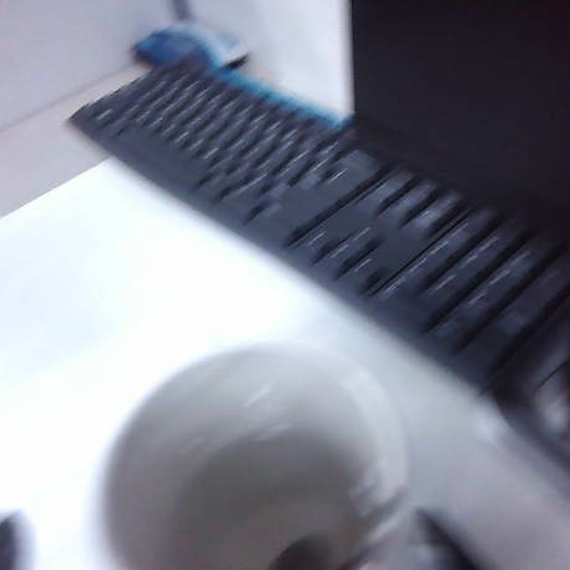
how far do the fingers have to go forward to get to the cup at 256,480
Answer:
74 mm.
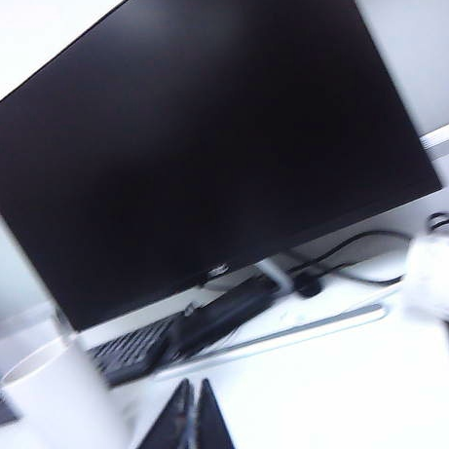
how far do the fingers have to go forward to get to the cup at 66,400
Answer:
200 mm.
